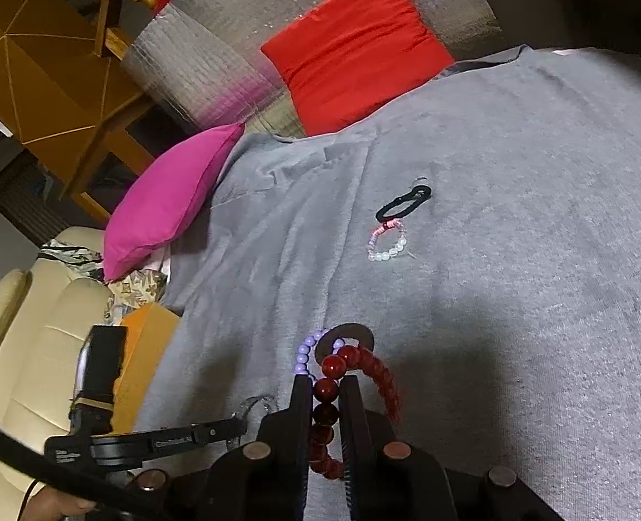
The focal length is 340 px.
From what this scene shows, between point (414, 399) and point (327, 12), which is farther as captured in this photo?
point (327, 12)

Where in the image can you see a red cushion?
(354, 54)

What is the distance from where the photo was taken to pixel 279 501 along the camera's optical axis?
0.060 meters

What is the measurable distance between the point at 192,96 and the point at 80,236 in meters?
0.641

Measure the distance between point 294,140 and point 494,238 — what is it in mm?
592

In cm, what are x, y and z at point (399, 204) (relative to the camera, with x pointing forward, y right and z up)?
(35.9, 8.5, 6.1)

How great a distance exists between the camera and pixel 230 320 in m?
0.436

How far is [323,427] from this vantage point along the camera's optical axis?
0.115 metres

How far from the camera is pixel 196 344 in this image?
457mm

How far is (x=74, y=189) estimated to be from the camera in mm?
1021

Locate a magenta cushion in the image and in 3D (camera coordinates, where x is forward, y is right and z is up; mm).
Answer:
[171, 199], at (633, -297, 128)

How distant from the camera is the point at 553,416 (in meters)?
0.142

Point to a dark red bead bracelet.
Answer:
(385,379)

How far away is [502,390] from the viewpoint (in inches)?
6.79

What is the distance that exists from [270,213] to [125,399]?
1.260 ft

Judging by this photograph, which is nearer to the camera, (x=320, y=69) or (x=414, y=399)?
(x=414, y=399)

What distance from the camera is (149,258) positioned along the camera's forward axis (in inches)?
30.94

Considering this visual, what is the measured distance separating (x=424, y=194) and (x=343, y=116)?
1.542ft

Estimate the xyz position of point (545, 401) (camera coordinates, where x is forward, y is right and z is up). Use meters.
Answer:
(0.151, 0.129, -0.077)

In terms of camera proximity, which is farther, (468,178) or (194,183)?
(194,183)
